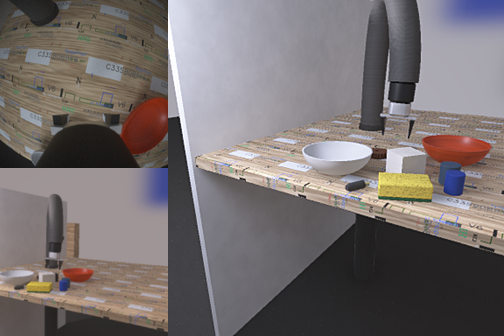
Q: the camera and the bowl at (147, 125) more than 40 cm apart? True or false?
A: false
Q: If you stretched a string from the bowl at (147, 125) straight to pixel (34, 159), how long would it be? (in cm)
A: 38.3 cm
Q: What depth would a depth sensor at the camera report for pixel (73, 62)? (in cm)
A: 19.6 cm
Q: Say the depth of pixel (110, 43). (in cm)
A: 18.8 cm
